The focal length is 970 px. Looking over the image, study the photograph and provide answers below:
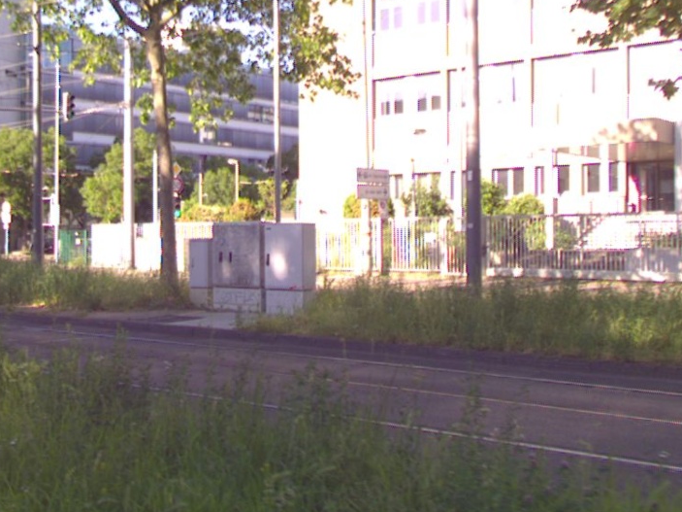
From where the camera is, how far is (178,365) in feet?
36.8

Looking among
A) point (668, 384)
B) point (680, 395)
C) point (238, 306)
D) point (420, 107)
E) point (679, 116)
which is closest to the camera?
point (680, 395)

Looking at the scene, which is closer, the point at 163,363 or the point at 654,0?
the point at 163,363

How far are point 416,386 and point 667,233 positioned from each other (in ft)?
82.9

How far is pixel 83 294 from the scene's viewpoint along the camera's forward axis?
18012 mm

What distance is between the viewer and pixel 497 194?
1891 inches

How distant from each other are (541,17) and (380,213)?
15698 millimetres

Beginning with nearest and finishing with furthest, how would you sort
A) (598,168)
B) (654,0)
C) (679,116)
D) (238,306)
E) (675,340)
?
1. (675,340)
2. (654,0)
3. (238,306)
4. (679,116)
5. (598,168)

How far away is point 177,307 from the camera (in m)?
16.7

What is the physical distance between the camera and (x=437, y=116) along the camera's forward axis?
52.8 metres

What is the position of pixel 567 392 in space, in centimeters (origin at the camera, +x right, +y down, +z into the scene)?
(210, 125, 954)

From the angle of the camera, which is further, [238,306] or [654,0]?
[238,306]

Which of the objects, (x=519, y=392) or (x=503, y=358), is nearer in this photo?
(x=519, y=392)

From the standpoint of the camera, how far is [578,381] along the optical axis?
10.5 metres

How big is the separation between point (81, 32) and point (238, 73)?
3.74 metres

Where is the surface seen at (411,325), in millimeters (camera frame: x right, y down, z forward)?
(914, 893, 13167)

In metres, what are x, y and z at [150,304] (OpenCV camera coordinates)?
(-3.50, 0.87, 17.51)

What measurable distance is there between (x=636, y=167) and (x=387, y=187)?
17844 mm

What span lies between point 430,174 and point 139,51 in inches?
1295

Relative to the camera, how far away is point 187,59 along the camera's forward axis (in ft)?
73.2

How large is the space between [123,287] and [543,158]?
24669mm

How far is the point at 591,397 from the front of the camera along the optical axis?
935 centimetres

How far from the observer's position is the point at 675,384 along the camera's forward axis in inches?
399
